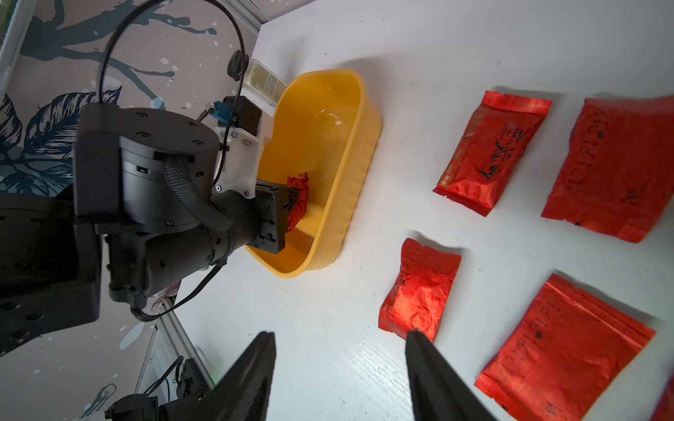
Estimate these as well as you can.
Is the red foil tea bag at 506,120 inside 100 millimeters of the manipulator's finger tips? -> No
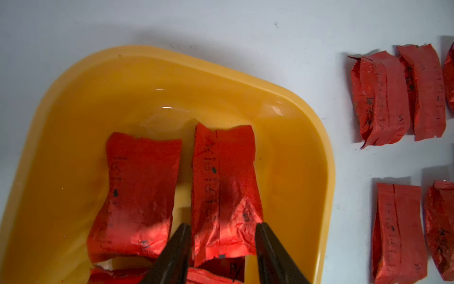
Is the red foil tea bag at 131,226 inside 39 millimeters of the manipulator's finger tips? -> No
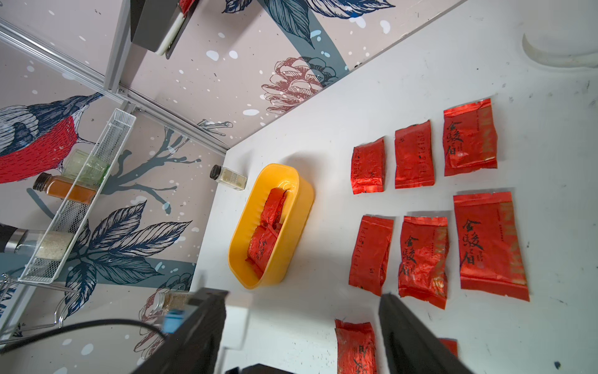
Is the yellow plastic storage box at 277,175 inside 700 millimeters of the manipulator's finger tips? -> Yes
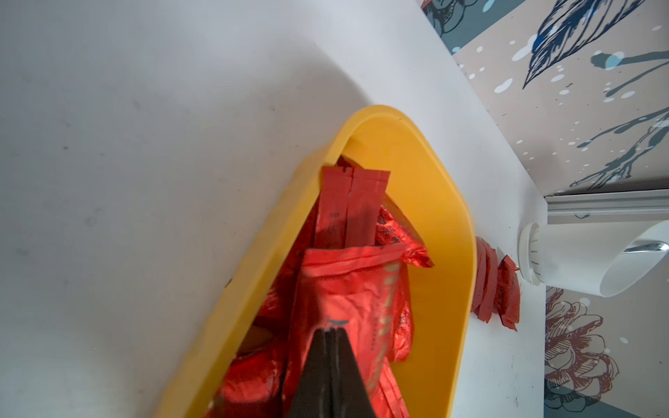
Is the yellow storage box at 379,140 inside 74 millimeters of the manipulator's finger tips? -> No
